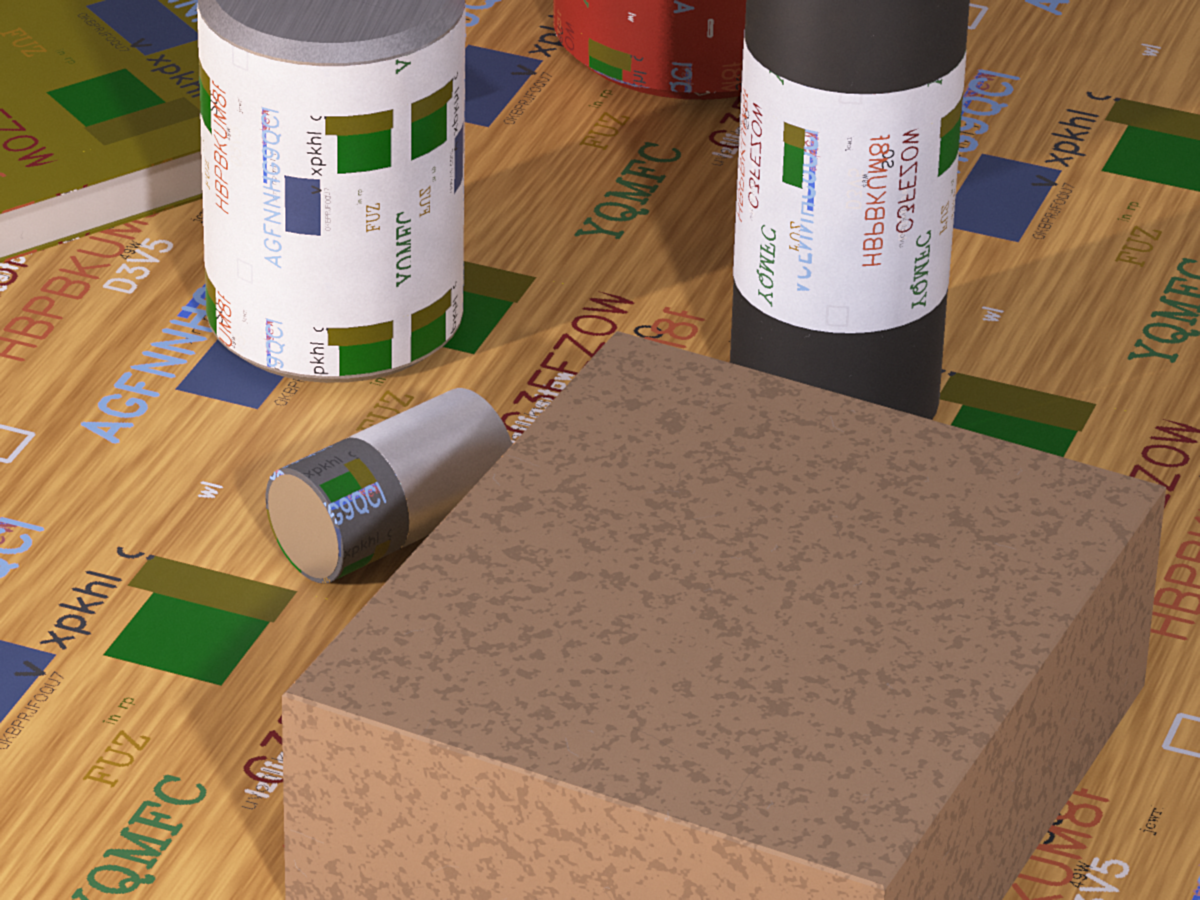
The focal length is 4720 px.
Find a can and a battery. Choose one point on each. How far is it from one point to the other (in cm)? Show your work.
Can: pixel (333, 181), depth ≈ 129.6 cm
Battery: pixel (383, 484), depth ≈ 124.7 cm
Gap in the image plane ≈ 8.4 cm
Depth gap = 129.6 − 124.7 = 4.9 cm
Total distance = √(gap in the image plane² + depth gap²) = √(8.4² + 4.9²) = 9.7 cm
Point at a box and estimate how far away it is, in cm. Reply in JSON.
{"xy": [725, 657], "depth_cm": 112.7}
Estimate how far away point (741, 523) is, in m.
1.174
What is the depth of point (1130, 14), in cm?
152.9
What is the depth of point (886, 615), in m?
1.143
